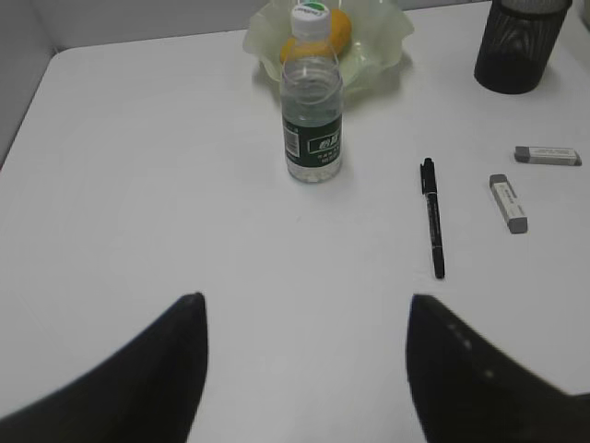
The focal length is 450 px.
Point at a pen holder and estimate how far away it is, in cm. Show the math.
Position in the image: (521, 45)
Edge pixels: (484, 31), (551, 51)
Span in the image = sqrt((551 - 484)^2 + (51 - 31)^2) = 70 px
True span: about 7.6 cm
Distance from the camera = focal length * true span / span in the image = 450 * 7.6 / 70 = 48.9 cm
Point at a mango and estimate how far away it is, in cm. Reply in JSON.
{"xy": [340, 29], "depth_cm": 58.7}
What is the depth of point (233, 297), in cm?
39.5
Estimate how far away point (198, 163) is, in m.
0.508
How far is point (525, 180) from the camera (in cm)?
46.3
